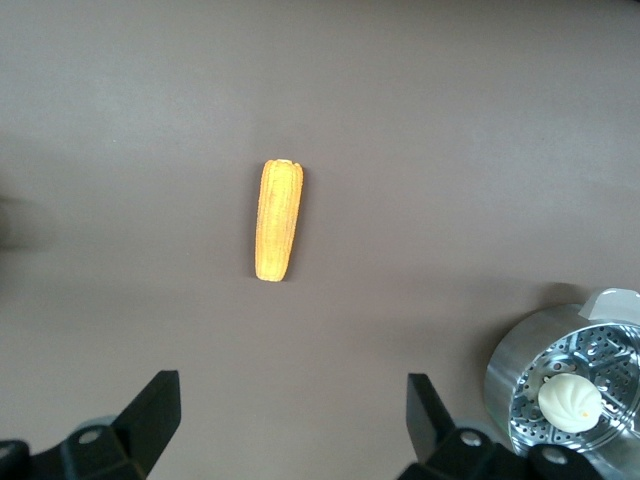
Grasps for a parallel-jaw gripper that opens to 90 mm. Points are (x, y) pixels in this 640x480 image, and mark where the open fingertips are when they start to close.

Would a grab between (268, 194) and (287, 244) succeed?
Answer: No

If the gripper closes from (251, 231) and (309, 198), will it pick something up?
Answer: Yes

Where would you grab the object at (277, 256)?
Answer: [[251, 216], [304, 223]]

